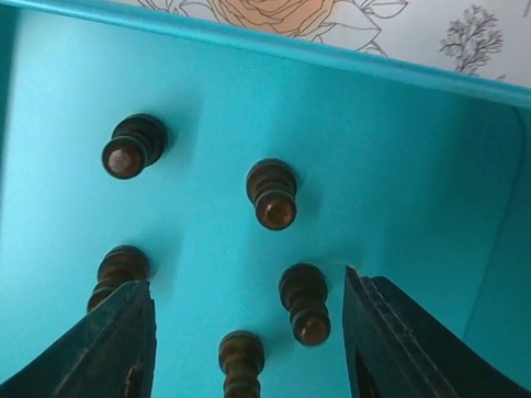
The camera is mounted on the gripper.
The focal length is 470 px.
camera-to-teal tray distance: 6.0 inches
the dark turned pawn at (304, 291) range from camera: 5.6 inches
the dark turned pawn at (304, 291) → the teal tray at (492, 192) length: 2.7 inches
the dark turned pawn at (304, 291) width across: 0.4 inches
